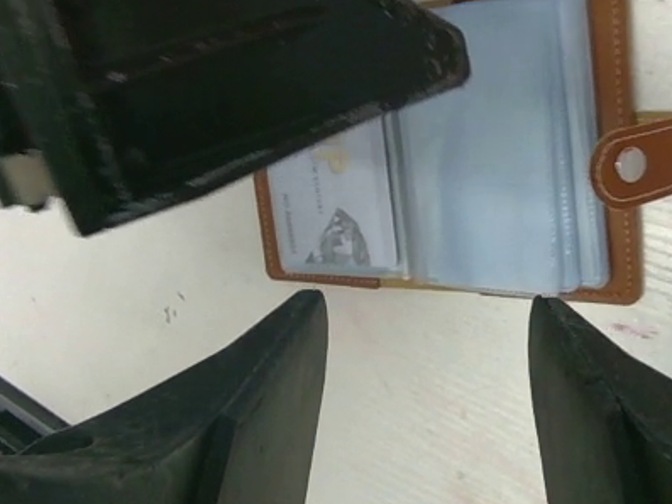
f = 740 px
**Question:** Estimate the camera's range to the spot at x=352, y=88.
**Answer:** about 5.9 in

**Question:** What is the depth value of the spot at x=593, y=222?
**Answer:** about 8.7 in

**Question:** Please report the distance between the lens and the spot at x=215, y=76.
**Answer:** about 5.6 in

